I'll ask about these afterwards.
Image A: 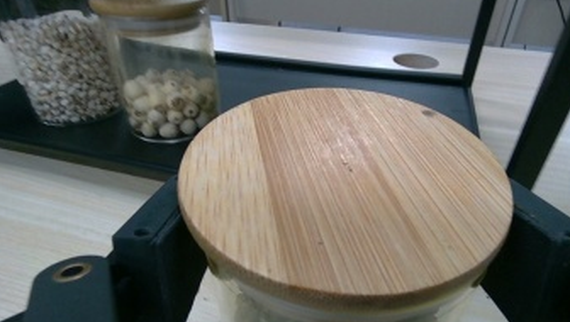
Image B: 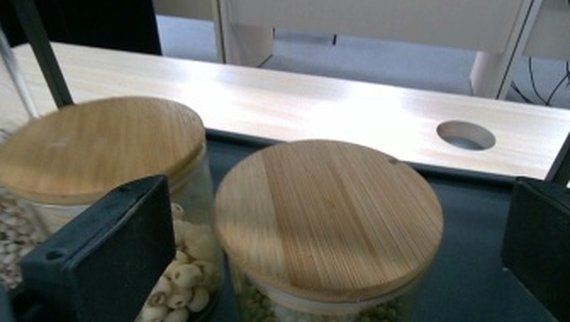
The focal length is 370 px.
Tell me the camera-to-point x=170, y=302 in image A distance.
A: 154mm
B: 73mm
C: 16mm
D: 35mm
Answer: B
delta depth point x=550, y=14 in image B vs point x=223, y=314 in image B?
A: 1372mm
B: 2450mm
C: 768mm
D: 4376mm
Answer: A
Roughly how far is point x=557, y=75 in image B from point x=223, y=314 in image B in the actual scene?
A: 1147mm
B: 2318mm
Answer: B
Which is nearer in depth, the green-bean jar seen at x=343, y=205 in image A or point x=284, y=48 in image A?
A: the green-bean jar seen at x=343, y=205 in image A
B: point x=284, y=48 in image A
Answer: A
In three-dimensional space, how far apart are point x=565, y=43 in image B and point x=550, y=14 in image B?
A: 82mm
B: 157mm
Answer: B
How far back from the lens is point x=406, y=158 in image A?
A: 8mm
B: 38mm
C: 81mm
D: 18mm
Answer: C
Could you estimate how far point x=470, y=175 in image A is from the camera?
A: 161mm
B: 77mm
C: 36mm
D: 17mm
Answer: B
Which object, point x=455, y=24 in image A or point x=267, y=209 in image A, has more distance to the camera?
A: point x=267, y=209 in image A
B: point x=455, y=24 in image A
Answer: B
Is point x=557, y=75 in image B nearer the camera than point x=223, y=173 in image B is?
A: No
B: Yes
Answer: A
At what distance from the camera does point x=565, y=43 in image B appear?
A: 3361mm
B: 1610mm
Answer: B
